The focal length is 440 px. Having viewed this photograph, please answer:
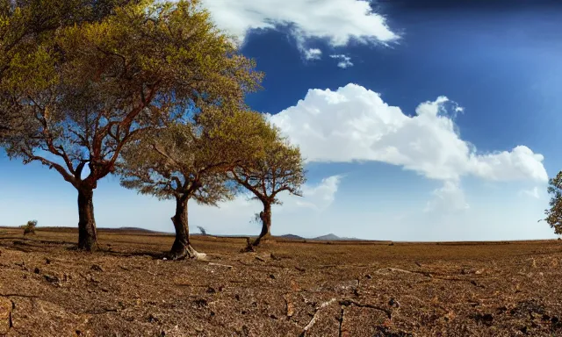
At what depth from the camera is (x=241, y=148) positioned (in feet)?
94.2

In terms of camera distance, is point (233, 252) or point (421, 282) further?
point (233, 252)

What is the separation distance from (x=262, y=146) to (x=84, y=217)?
13766 mm

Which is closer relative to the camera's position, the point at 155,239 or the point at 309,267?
the point at 309,267

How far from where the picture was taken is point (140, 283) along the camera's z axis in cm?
1919

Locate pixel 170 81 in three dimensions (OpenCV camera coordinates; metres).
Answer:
(-6.83, -5.42, 27.06)

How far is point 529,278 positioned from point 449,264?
22.6ft

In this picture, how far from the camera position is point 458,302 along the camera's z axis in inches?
604

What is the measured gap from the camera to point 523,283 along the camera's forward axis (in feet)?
60.6

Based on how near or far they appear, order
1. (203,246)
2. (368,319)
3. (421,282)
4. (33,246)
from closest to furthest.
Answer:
(368,319), (421,282), (33,246), (203,246)

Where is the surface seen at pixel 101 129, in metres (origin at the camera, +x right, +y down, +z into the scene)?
(-12.39, -2.70, 30.12)

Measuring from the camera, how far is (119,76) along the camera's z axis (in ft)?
88.7

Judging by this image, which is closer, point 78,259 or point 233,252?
point 78,259

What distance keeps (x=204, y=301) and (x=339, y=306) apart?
15.6 ft

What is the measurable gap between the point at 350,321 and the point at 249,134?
1819cm

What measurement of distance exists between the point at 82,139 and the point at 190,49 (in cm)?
1081

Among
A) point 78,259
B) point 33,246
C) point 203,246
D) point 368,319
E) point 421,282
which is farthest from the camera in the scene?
point 203,246

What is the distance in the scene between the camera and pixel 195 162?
29406 millimetres

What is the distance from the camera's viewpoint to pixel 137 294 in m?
17.0

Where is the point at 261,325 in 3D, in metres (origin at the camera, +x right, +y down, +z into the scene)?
(-0.60, 4.78, 13.30)

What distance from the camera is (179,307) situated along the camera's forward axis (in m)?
14.9

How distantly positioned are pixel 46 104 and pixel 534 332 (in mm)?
29625

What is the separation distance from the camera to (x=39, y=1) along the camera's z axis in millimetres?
26656
